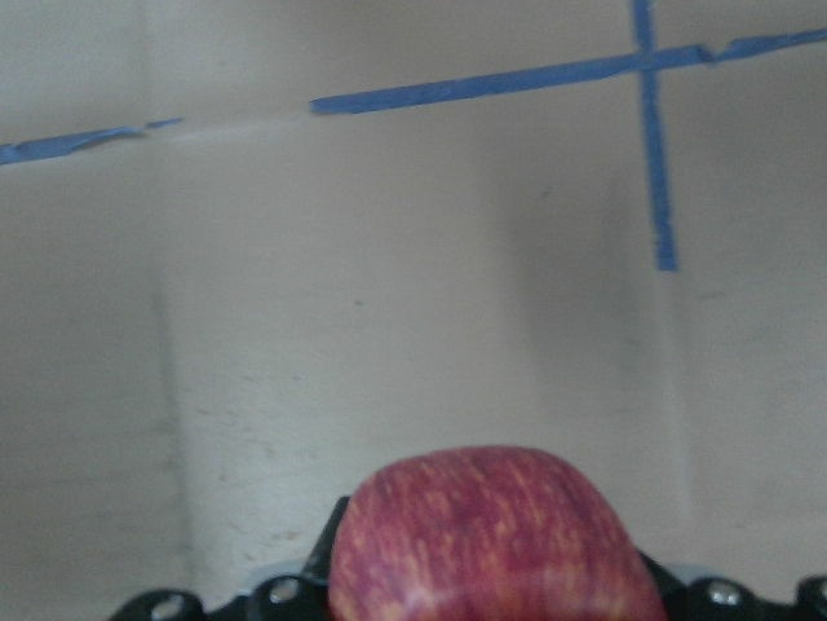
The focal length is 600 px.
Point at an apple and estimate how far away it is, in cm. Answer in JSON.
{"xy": [472, 533], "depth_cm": 11.1}
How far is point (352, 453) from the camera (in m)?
0.29
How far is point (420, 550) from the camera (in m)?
0.11
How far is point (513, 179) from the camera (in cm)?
29.6
